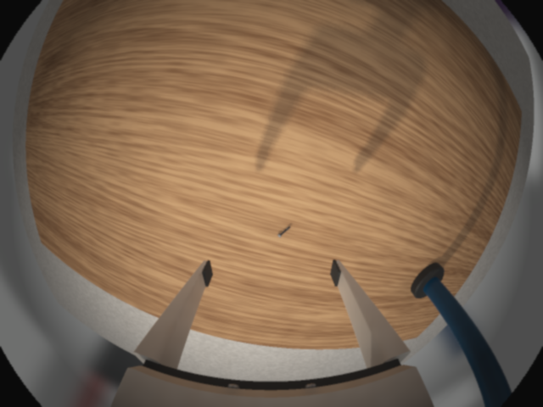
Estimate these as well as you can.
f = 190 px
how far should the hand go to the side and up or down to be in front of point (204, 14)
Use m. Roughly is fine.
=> 0.09 m left, 0.29 m up
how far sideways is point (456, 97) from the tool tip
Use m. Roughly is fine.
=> 0.31 m right
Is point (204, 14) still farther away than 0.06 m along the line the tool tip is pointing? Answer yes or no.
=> yes
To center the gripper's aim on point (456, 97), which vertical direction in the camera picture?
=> up
